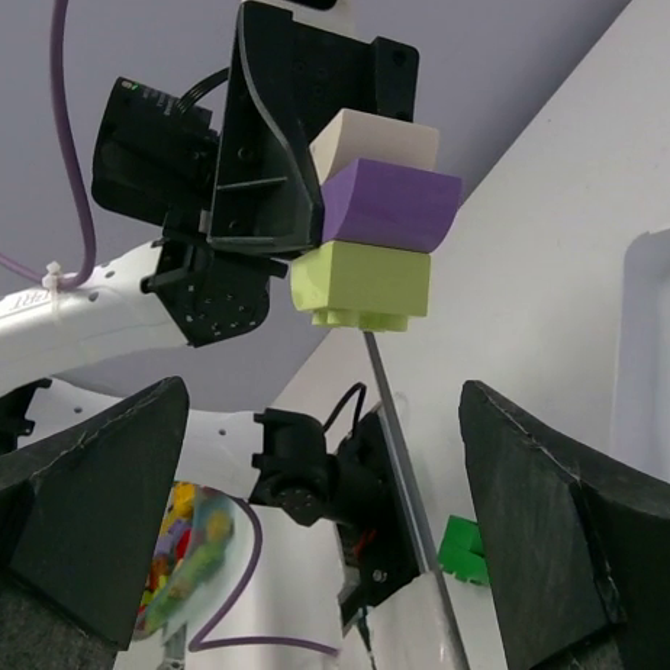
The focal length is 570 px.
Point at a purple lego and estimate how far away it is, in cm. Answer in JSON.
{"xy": [380, 205], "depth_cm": 15.3}
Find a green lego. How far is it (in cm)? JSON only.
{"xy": [364, 286], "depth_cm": 16.4}
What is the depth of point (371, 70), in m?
0.245
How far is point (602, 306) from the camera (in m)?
0.451
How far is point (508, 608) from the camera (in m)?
0.105
